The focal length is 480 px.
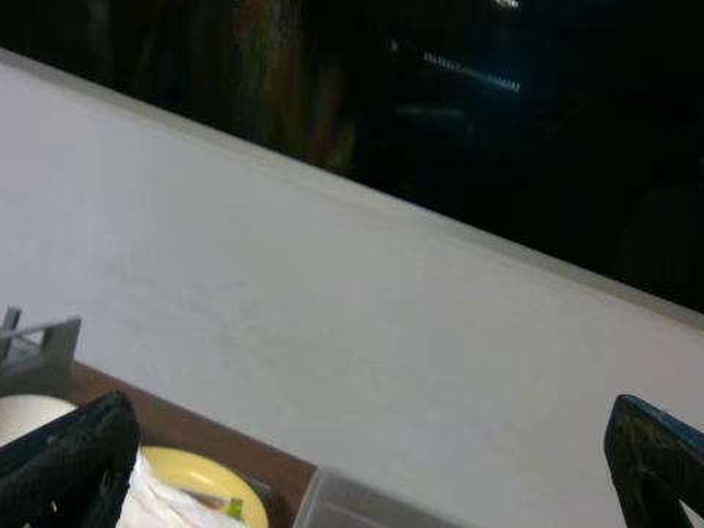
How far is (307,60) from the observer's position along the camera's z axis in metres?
0.653

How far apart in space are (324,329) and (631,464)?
22.39 inches

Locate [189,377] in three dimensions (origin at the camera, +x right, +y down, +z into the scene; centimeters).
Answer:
(-22.3, 15.7, 66.3)

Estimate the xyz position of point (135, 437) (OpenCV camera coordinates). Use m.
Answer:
(-0.046, 0.037, 0.102)

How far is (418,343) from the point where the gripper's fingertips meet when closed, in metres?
0.544

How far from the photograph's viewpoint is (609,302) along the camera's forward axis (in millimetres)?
600

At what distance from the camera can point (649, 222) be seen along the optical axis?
0.599m

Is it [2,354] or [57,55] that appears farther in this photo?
[57,55]

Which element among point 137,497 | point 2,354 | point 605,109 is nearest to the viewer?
point 137,497

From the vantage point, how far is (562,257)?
2.014 ft

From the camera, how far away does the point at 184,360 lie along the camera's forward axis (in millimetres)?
663

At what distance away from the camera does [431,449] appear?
63.0 centimetres

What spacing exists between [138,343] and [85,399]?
9.7cm

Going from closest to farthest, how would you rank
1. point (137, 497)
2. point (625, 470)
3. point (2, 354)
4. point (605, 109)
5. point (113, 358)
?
point (625, 470) → point (137, 497) → point (2, 354) → point (605, 109) → point (113, 358)

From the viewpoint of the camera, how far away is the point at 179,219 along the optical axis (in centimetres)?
65.7

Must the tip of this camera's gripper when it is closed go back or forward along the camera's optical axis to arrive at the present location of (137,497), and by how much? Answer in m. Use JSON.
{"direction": "forward", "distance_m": 0.333}

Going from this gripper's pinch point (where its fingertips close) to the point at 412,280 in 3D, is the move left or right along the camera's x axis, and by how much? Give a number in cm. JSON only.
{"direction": "right", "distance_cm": 7.8}

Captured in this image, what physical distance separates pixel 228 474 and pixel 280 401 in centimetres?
14.3

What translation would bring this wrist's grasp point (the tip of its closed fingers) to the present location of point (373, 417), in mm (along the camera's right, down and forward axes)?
(26, 171, 543)

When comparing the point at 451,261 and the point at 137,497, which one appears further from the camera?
the point at 451,261

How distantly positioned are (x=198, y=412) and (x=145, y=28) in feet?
1.800

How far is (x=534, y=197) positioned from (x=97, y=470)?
0.615 m

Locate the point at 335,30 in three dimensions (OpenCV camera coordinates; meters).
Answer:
(-0.023, -0.320, 0.647)

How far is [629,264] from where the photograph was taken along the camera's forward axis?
0.603m

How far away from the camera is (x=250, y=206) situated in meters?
0.646

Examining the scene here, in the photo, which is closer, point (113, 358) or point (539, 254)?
point (539, 254)

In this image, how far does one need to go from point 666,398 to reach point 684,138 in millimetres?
333
